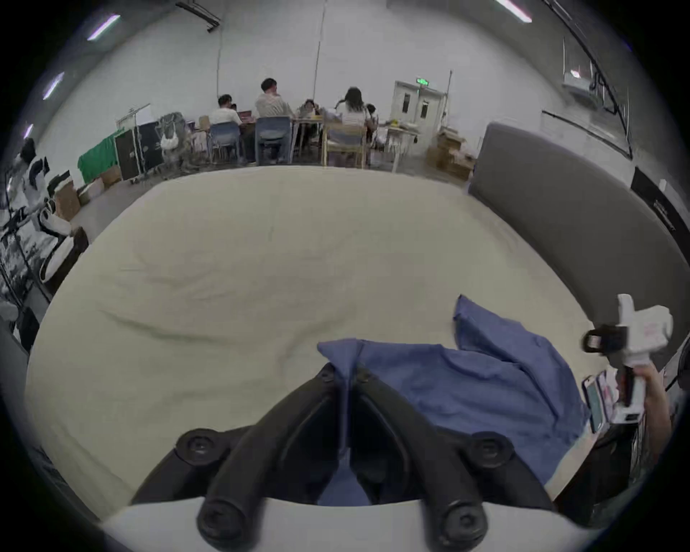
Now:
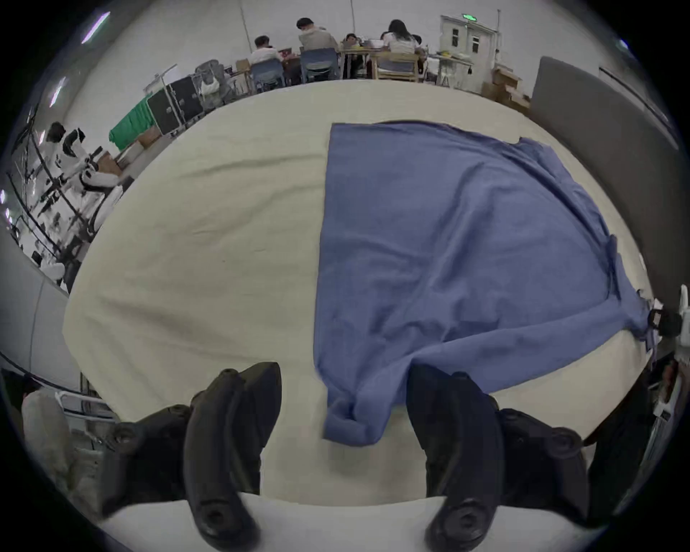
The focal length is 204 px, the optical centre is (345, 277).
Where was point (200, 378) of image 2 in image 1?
out of view
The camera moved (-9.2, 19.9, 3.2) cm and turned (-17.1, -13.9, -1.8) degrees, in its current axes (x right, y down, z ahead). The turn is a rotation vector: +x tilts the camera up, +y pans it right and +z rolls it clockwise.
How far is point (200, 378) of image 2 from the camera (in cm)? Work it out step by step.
Match in image 1: out of view, so can't triangulate
Depth by eye ~ 14.5 cm
